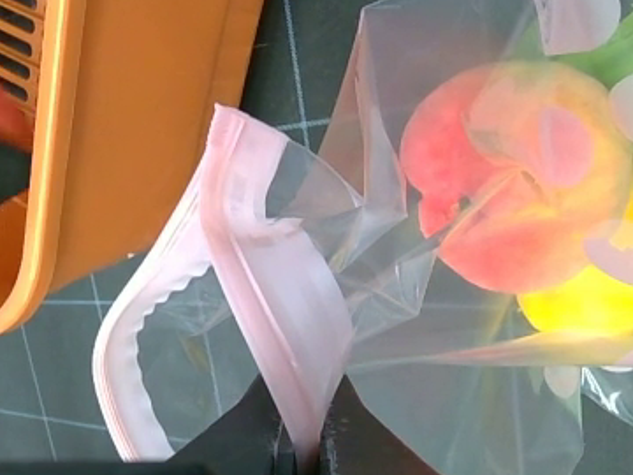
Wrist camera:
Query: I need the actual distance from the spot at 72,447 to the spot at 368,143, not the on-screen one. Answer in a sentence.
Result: My estimate is 399 millimeters.
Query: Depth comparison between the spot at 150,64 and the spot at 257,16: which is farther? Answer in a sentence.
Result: The spot at 257,16 is further.
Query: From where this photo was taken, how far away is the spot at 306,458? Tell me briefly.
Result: Depth: 87 millimeters.
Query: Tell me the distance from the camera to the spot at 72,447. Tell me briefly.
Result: Depth: 586 millimeters.
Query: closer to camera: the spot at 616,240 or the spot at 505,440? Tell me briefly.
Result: Going with the spot at 616,240.
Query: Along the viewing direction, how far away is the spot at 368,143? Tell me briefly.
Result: Somewhere near 366 millimeters.
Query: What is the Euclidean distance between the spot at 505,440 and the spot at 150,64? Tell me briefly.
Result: Roughly 258 millimeters.
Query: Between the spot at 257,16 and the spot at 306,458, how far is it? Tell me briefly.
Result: About 330 millimeters, straight-line.
